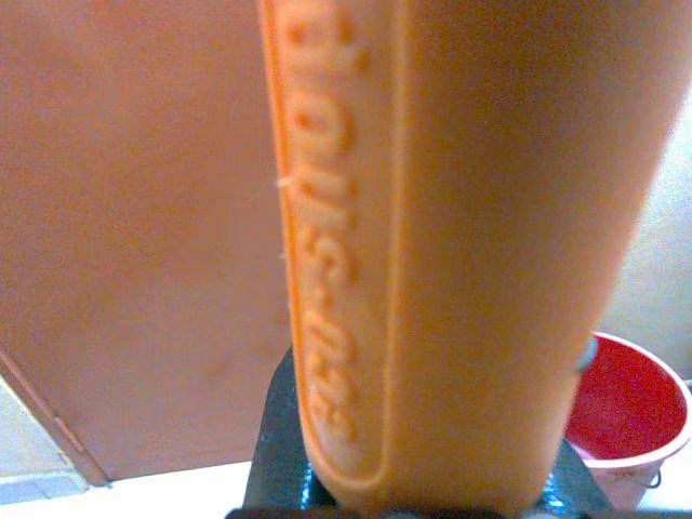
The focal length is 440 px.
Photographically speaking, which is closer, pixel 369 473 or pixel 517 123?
pixel 517 123

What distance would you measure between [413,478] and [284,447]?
0.83 inches

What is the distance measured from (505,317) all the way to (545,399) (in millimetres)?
15

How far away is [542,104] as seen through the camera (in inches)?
1.60

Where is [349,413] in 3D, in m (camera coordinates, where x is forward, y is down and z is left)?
(0.063, 0.022, 0.000)

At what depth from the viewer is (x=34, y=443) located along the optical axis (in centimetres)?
89.9

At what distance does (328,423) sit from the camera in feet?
0.217

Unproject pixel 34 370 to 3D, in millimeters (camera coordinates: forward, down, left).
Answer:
(821, 208, 588)

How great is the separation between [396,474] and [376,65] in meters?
0.054

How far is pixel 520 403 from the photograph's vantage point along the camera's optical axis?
0.057 metres

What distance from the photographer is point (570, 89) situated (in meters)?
0.040

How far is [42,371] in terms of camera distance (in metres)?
0.823

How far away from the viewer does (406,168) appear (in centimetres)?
4.5

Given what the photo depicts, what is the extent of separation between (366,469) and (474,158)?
4.7 centimetres

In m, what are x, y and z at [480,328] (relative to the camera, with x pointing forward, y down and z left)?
(0.051, 0.008, -0.015)

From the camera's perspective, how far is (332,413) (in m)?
0.065

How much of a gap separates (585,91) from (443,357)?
0.106 feet

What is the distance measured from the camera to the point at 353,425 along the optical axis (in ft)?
0.208

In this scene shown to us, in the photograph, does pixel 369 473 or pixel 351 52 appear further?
pixel 369 473

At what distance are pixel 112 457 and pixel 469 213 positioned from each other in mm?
1145
